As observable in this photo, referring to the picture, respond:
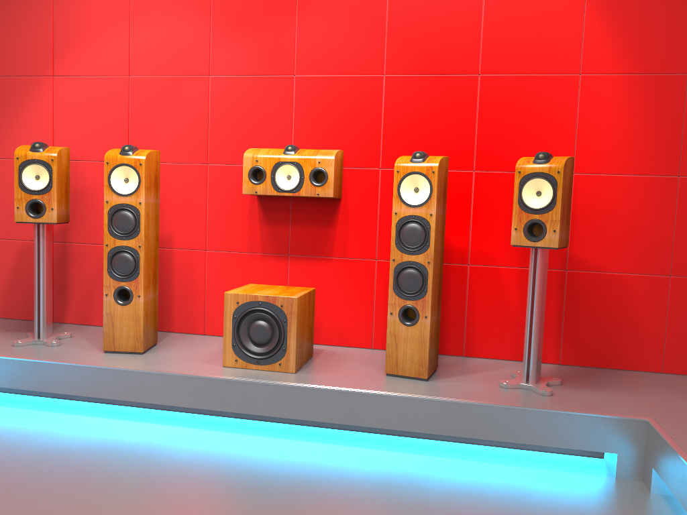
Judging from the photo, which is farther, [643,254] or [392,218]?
[643,254]

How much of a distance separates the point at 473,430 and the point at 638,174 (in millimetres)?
1574

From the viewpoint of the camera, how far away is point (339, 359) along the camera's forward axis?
3.07 m

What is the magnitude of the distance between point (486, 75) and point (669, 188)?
3.53ft

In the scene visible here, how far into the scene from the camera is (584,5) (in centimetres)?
299

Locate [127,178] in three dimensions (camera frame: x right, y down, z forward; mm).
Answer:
(-1073, -392, 2959)

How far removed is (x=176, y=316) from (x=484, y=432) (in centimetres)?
194

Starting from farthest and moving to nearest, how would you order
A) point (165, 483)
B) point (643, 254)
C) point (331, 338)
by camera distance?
point (331, 338), point (643, 254), point (165, 483)

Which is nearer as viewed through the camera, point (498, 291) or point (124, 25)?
point (498, 291)

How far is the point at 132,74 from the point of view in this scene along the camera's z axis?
348 cm

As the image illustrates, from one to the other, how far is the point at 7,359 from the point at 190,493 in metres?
1.36

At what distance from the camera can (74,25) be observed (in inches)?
139

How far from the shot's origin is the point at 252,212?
3.40 metres

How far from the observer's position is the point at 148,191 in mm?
2992

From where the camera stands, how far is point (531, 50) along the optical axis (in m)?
3.05

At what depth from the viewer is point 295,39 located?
328 cm

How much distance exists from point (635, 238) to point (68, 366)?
2848mm

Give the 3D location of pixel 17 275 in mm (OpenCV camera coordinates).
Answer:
(-2040, 115, 3718)

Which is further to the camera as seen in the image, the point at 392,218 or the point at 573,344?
the point at 573,344

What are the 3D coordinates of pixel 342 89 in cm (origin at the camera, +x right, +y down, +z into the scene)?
(-1, -92, 325)

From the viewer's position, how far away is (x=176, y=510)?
198 centimetres

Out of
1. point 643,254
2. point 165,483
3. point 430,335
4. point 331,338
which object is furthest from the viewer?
point 331,338

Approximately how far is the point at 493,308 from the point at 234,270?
147 centimetres
